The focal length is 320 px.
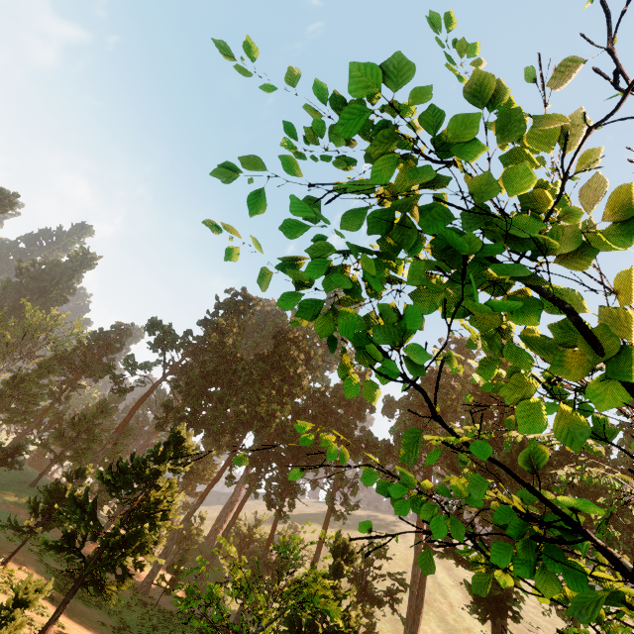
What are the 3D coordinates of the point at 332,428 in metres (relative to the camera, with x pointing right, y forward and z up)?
(1.92, 39.69, -13.95)

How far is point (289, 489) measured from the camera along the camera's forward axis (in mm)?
30781

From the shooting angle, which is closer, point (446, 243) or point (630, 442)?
point (446, 243)

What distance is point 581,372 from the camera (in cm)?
268

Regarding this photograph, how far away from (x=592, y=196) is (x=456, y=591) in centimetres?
6833

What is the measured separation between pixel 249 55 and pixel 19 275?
305 feet

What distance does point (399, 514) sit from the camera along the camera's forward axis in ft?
10.9

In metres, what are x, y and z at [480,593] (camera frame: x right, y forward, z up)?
(2.21, 4.28, -3.74)

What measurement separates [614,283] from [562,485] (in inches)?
1349

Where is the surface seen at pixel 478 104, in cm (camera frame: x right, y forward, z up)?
(107, 210, 141)

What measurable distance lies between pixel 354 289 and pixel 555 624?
231ft

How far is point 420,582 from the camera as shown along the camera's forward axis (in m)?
28.1

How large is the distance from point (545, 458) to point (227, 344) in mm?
45237

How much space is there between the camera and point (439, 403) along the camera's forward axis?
37.2m

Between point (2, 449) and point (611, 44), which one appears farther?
point (2, 449)

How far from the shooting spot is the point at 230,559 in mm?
48938

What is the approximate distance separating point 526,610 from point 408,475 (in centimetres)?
6880

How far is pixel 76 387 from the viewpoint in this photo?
1901 inches

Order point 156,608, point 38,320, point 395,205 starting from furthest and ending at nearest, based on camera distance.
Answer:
point 38,320, point 156,608, point 395,205

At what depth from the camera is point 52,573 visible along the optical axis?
74.3 feet

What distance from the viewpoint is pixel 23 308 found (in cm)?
6681

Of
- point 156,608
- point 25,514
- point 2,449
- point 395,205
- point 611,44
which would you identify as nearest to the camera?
point 395,205

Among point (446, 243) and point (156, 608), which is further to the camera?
point (156, 608)
